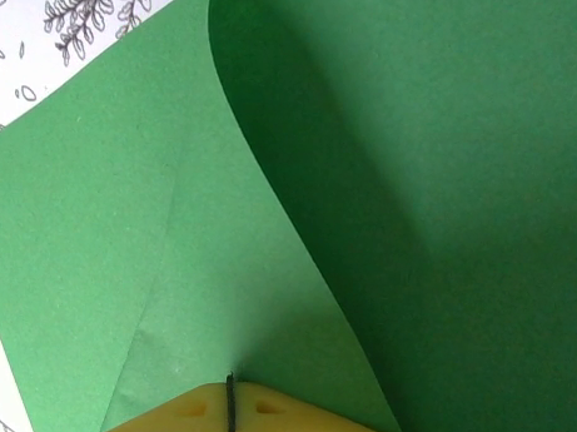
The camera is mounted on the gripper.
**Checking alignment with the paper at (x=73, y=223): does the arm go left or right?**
Left

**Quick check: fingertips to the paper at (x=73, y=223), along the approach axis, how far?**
Approximately 3 cm

